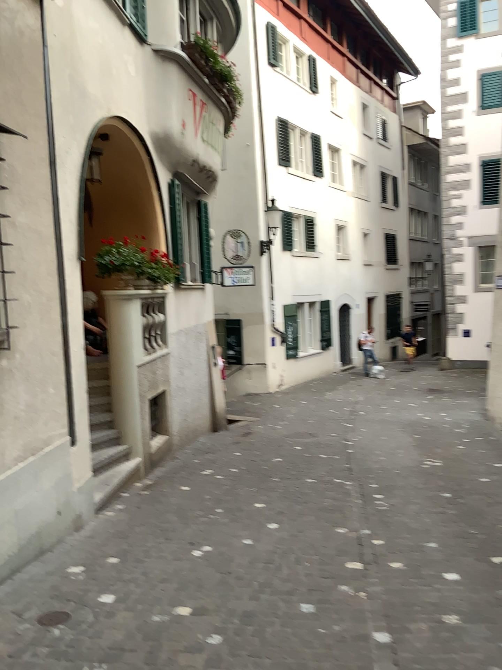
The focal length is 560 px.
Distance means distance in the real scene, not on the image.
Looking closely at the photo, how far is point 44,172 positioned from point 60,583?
295cm

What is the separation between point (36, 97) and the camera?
13.8 feet

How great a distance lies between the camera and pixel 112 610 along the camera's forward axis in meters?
3.29

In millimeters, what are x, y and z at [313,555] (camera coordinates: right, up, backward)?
(460, -1651, -4164)

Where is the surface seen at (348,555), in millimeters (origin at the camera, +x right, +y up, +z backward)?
(712, -1648, -4156)

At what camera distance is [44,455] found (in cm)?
429

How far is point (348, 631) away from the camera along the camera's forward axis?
10.0 feet

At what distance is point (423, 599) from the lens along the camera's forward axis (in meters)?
3.42

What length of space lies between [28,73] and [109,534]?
3.61 m

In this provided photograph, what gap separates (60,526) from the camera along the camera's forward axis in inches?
176

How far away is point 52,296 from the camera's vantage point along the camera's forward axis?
4.52 metres

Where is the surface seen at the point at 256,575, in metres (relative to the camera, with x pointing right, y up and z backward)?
(0.03, -1.64, -3.78)

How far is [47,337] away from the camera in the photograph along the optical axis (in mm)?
4422

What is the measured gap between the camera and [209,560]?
13.3 ft

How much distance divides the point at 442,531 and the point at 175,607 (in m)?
2.38
